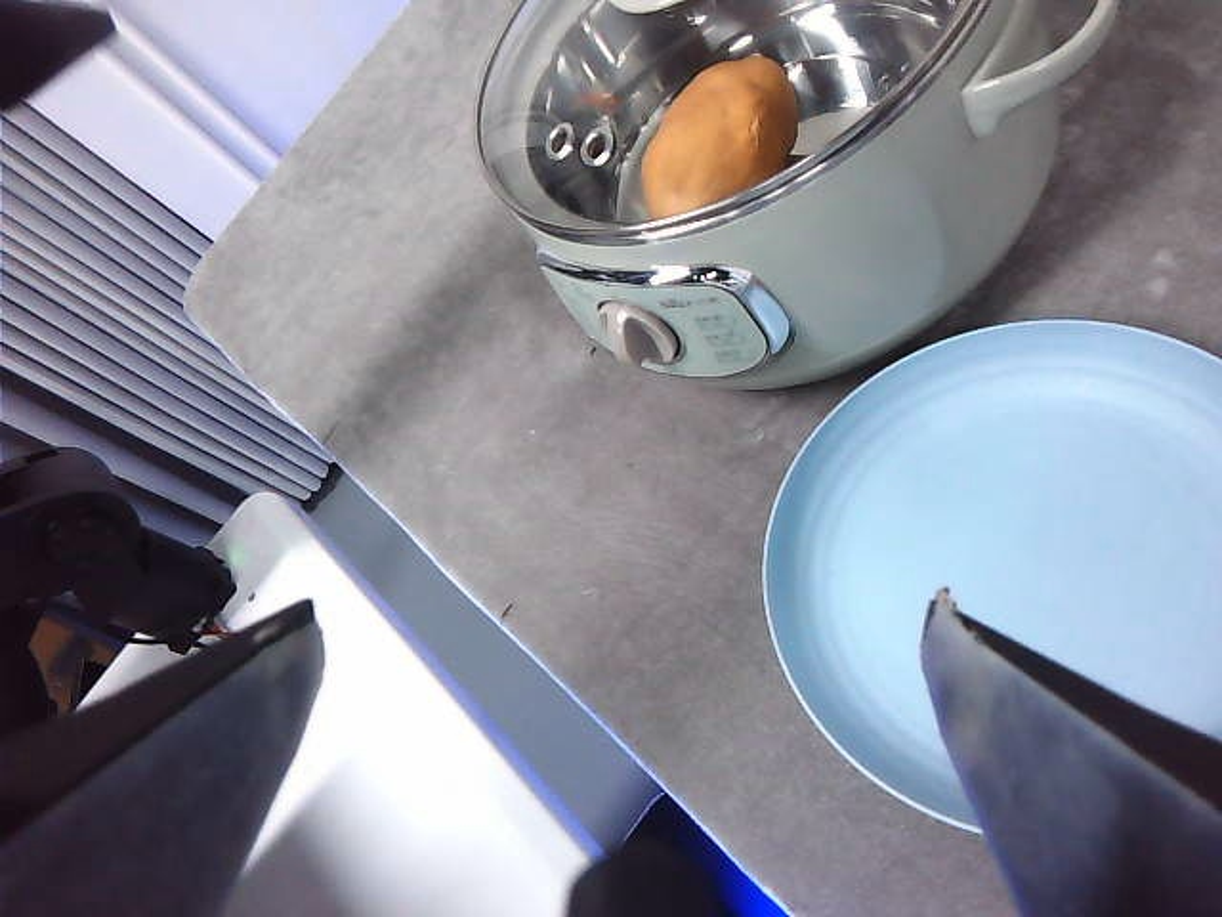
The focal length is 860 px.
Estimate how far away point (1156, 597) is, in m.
0.310
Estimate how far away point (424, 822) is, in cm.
42.7
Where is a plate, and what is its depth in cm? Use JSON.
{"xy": [1032, 556], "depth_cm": 33.6}
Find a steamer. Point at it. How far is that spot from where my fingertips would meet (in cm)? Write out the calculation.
Where the fingertips would meet: at (625, 622), depth ≈ 13.4 cm
Steamer: at (802, 228), depth ≈ 32.0 cm
Forward = object depth - fingertip depth = 32.0 - 13.4 = 18.6 cm
Right of the fingertips ≈ 6.6 cm
Down from the fingertips ≈ -11.1 cm
Distance = √(forward² + right² + down²) = √(18.6² + 6.6² + (-11.1)²) = 22.6 cm
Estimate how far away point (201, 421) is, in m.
1.539
